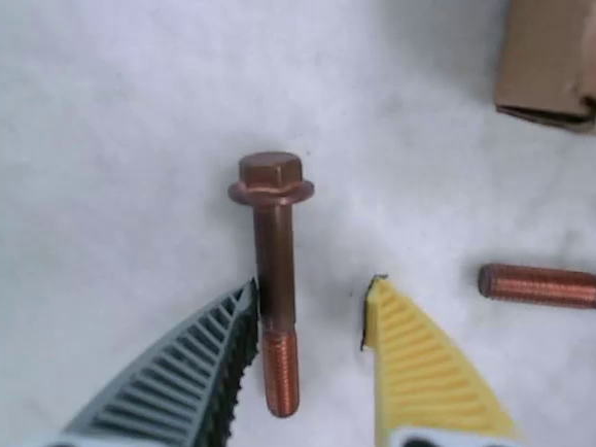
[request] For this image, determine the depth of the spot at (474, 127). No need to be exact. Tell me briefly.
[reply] It's about 5 inches away.
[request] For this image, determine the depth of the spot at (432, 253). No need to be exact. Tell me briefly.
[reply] It's about 5 inches away.
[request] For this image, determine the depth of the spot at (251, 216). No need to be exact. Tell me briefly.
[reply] It's about 5 inches away.
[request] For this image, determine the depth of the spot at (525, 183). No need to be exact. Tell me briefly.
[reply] It's about 5 inches away.
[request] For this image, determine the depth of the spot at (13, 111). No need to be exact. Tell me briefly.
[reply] It's about 5 inches away.
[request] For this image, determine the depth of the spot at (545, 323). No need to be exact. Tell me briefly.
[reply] It's about 5 inches away.
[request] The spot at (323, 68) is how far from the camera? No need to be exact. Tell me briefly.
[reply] It's 4 inches away.
